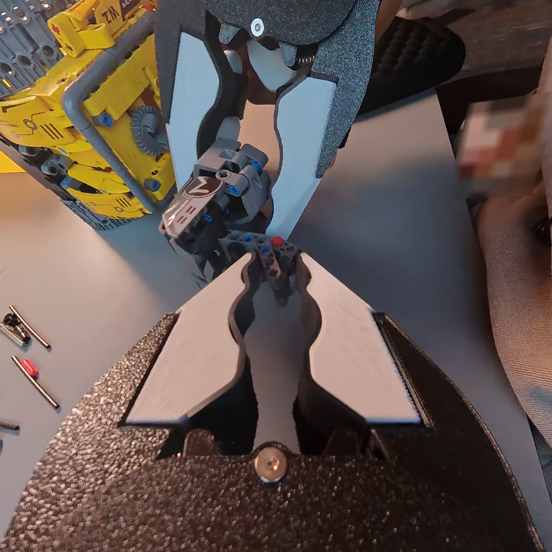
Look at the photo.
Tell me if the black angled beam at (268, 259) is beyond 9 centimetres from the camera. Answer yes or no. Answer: yes
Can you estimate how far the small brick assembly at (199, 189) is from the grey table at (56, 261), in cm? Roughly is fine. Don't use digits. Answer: twenty centimetres
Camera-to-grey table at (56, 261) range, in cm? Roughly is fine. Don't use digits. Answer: twenty-six centimetres
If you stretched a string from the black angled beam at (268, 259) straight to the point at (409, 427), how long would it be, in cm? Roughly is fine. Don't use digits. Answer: ten centimetres
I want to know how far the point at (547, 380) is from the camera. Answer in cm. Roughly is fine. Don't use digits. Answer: twelve centimetres
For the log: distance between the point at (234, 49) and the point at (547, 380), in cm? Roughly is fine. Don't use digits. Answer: twenty-one centimetres
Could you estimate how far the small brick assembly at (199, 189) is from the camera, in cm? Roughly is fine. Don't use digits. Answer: fourteen centimetres
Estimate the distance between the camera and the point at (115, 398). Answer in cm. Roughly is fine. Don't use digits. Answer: seven centimetres
